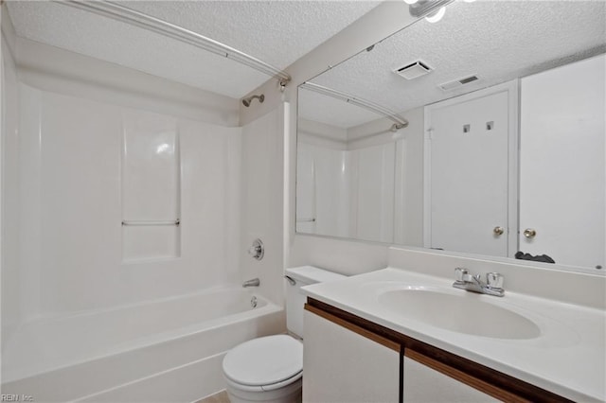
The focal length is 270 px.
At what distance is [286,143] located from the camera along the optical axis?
2068 mm

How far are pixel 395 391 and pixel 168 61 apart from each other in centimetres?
241

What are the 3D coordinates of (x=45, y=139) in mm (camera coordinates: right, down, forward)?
(-1774, -428, 1858)

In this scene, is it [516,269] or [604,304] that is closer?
[604,304]

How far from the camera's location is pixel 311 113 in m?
1.88

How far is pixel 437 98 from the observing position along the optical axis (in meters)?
1.24

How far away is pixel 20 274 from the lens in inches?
68.1

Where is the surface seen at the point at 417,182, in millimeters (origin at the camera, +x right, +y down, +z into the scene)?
(553, -94, 1305)

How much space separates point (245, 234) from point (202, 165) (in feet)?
2.51

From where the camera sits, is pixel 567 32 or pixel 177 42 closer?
pixel 567 32

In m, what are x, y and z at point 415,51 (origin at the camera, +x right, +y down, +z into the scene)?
(0.55, -0.73, 1.31)

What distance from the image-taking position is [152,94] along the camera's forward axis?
229 centimetres

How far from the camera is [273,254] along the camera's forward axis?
2.19 meters

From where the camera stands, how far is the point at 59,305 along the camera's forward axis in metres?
1.88

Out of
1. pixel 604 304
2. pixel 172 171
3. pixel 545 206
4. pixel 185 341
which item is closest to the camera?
pixel 604 304

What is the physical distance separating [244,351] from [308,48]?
1.90 meters

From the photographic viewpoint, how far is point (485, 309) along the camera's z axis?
911mm

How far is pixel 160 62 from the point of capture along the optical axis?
2.07 m

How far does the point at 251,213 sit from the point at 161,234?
78cm

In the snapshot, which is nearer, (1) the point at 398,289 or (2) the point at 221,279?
(1) the point at 398,289

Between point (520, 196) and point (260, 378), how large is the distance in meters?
1.27

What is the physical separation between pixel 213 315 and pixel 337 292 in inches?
72.5

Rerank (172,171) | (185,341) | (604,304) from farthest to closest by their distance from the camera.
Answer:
(172,171)
(185,341)
(604,304)
